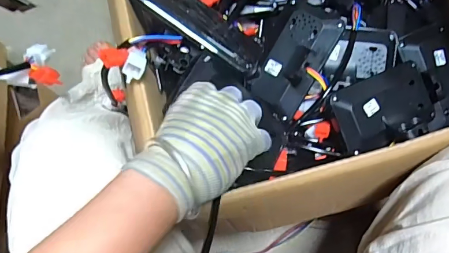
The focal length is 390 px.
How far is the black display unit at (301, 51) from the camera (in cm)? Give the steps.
Opposite edges: (338, 19), (280, 114)
Physical size ≈ 14.9 cm
Size in the image = √((338 − 280)² + (114 − 19)²) = 111 px
Distance from the camera = focal length × physical size ÷ size in the image = 390 × 14.9 ÷ 111 = 52.4 cm
